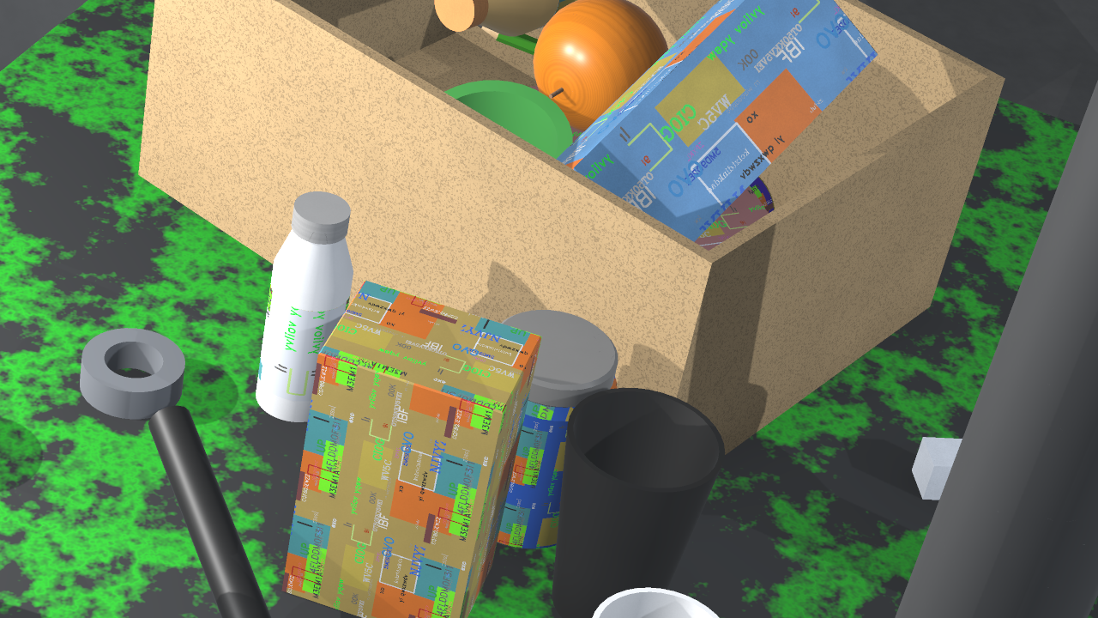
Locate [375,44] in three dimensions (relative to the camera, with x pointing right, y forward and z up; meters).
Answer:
(-0.115, 1.685, 0.175)

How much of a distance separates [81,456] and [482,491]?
0.252 m

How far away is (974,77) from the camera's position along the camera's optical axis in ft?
4.931

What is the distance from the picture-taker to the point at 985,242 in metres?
1.669

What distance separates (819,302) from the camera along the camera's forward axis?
1442 mm

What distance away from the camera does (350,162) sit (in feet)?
4.711

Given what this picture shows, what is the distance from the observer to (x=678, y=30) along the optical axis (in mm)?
1632

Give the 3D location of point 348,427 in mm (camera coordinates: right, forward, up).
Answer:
(-96, 1221, -57)

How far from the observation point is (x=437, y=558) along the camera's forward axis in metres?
1.251

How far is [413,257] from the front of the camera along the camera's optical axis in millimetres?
1433

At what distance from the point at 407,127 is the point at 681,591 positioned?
0.294 metres

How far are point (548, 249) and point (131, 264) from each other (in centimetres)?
27.5

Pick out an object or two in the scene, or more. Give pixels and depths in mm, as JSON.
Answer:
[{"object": "box", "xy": [407, 457], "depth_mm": 1221}, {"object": "cup", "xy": [623, 516], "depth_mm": 1245}]

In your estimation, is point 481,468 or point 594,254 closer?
point 481,468

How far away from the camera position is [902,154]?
4.686 feet

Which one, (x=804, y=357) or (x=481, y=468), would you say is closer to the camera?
(x=481, y=468)

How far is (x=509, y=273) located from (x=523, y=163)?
70 millimetres

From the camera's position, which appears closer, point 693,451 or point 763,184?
point 693,451
